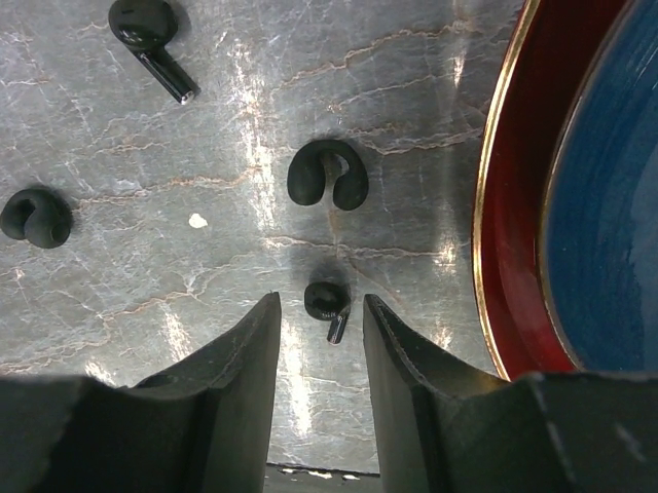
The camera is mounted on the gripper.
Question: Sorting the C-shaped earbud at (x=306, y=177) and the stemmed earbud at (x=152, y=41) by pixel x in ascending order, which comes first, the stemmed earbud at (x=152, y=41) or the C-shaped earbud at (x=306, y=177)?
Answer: The stemmed earbud.

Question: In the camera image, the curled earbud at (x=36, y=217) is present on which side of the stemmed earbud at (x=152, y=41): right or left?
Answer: Left.

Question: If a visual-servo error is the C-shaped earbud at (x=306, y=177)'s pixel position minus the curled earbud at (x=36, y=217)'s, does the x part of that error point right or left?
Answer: Right.

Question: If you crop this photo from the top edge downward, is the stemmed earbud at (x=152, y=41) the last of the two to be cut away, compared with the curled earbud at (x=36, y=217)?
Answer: No.

